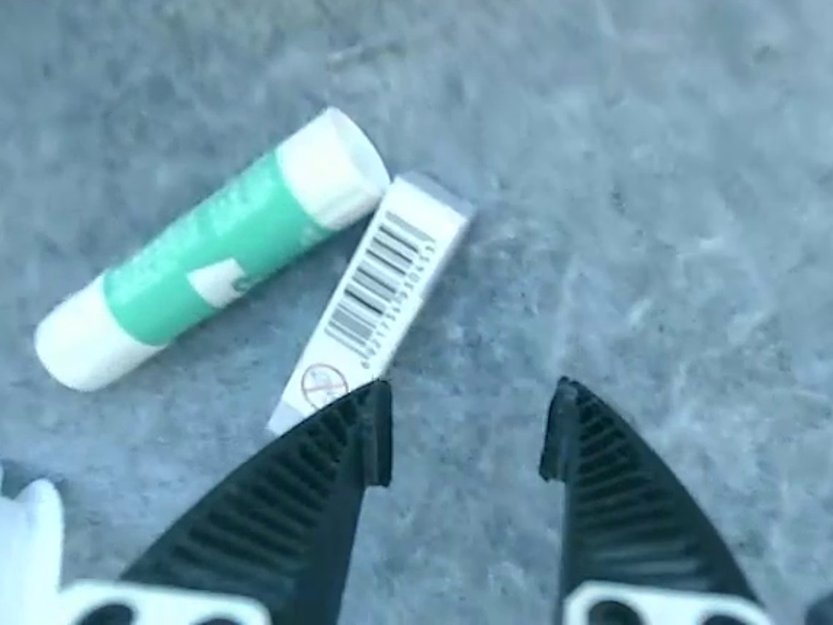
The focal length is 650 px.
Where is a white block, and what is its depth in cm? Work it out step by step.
Location: (372, 298)
Endpoints: (332, 295), (405, 333)
Size in the image = √((405 - 332)² + (333 - 295)²) = 82 px
Real size ≈ 1.6 cm
Depth = focal length × real size / size in the image = 650 × 1.6 / 82 = 12.7 cm
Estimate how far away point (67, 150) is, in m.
0.145
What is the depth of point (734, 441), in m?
0.133
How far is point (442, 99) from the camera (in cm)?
12.8
